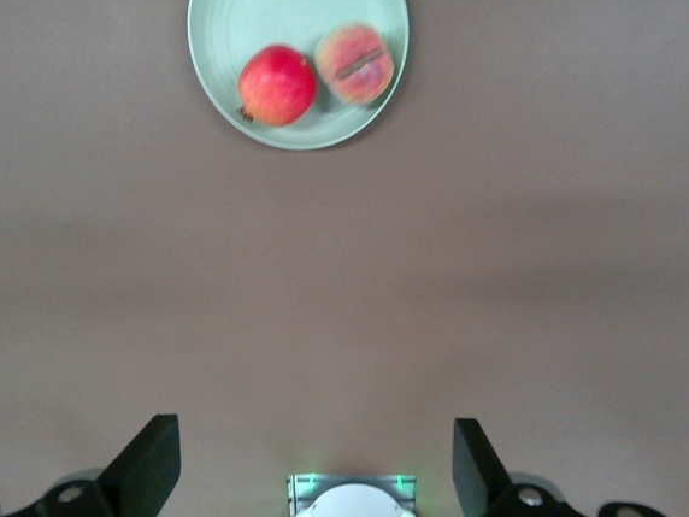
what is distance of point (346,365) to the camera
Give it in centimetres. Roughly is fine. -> 64 cm
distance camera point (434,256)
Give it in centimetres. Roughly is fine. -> 58 cm
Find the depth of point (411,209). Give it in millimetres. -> 561 mm
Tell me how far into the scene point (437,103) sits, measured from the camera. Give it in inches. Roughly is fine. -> 20 in
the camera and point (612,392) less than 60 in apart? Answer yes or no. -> Yes
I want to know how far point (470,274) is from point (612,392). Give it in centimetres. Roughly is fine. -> 28 cm
